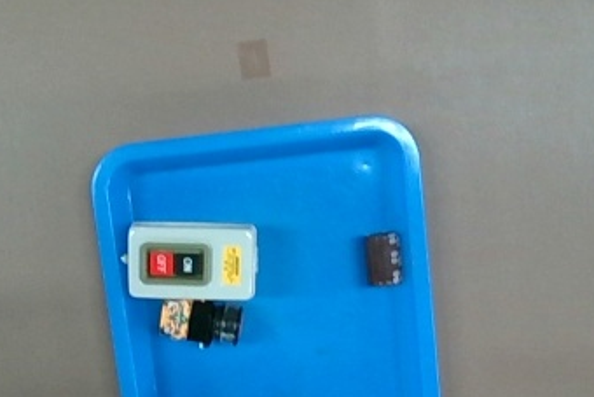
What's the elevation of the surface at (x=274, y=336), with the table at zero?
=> 0.0 inches
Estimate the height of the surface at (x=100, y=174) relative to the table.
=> 1.2 inches
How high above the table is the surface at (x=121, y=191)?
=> 0.6 inches
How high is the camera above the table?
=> 22.6 inches
